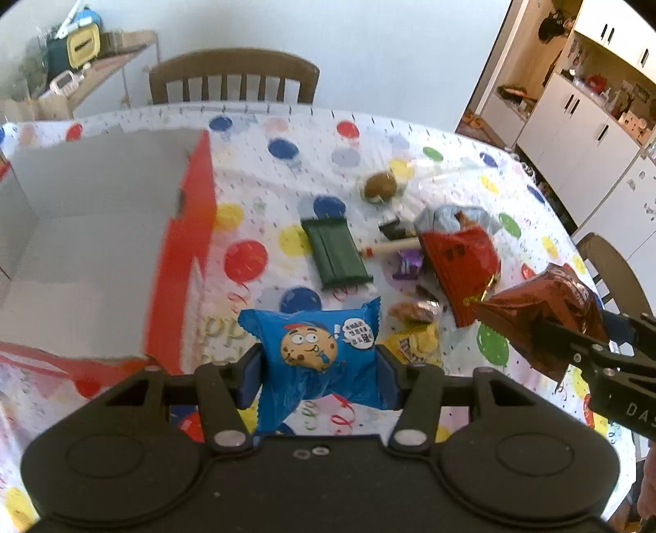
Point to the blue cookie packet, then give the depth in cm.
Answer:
[316, 349], 13.4 cm

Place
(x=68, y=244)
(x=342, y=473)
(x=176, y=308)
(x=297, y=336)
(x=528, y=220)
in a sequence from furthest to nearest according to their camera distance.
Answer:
1. (x=528, y=220)
2. (x=68, y=244)
3. (x=176, y=308)
4. (x=297, y=336)
5. (x=342, y=473)

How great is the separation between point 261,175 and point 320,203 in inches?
3.44

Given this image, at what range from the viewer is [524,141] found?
1.939 metres

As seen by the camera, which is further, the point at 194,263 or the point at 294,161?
the point at 294,161

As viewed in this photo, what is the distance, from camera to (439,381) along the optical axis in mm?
87

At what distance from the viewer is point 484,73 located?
2127mm

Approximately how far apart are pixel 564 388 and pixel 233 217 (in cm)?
44.9

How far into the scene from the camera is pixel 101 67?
1.739 ft

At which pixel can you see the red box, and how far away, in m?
(193,246), 0.230 m

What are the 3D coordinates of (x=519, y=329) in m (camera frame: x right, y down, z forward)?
(0.126, 0.032, 0.165)

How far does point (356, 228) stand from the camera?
34.5 centimetres

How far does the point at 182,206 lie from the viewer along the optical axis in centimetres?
19.7

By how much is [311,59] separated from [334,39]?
0.119m

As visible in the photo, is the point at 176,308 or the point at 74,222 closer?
the point at 176,308

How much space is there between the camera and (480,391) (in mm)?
77

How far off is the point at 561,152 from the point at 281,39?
2028 mm

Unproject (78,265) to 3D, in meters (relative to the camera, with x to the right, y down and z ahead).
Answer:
(-0.267, -0.015, 0.255)

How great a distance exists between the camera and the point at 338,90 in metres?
1.031
